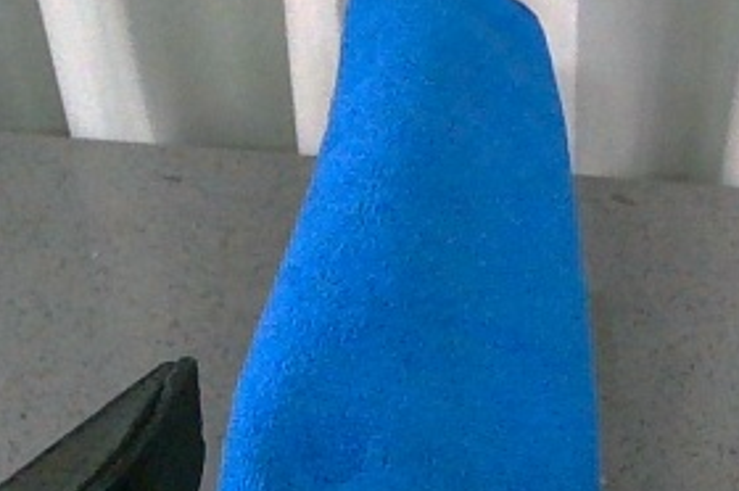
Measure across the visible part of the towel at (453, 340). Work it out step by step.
True size ≈ 11.0 cm
Edge pixels: (254, 340), (592, 340)
Apparent size = 592 - 254 = 338 px
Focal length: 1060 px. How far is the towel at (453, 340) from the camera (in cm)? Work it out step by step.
Distance = focal length × true size / apparent size = 1060 × 11.0 / 338 = 34.5 cm
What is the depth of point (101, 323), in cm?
53.6
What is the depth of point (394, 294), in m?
0.32
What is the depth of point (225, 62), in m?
0.70
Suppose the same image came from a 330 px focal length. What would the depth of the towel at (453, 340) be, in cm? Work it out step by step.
Distance = focal length × true size / apparent size = 330 × 11.0 / 338 = 10.7 cm
